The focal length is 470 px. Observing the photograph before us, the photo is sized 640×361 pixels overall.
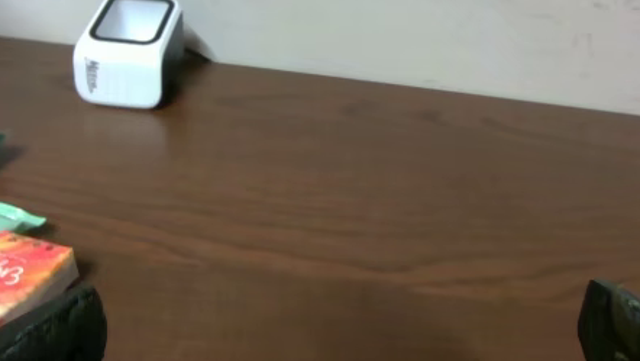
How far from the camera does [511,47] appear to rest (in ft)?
1.835

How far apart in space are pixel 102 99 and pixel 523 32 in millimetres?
483

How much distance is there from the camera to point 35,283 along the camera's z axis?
26.6 centimetres

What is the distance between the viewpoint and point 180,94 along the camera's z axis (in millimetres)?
527

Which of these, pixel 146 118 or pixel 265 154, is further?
pixel 146 118

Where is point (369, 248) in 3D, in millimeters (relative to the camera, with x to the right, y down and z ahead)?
(38, 50, 352)

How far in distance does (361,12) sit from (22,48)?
0.429 metres

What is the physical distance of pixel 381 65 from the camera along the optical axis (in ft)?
1.939

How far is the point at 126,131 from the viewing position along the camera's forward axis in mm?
454

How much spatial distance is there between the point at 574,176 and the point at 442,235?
0.188 m

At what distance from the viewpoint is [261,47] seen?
594 millimetres

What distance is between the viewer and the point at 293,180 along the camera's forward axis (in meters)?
0.413

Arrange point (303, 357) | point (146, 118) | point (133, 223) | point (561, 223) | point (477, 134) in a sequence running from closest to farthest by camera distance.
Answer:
point (303, 357), point (133, 223), point (561, 223), point (146, 118), point (477, 134)

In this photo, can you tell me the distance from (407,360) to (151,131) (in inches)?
12.54

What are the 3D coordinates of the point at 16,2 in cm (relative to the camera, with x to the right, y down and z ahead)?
(-38.5, -22.6, 59.1)

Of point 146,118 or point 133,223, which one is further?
point 146,118

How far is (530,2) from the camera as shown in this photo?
527 millimetres

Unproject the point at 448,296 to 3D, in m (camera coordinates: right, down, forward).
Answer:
(0.087, 0.078, 0.319)

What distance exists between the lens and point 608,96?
583 millimetres

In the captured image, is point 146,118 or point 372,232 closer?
point 372,232

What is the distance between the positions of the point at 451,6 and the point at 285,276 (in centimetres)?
39.0

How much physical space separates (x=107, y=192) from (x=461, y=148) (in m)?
0.335

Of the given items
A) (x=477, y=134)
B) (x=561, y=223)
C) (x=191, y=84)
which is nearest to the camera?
(x=561, y=223)
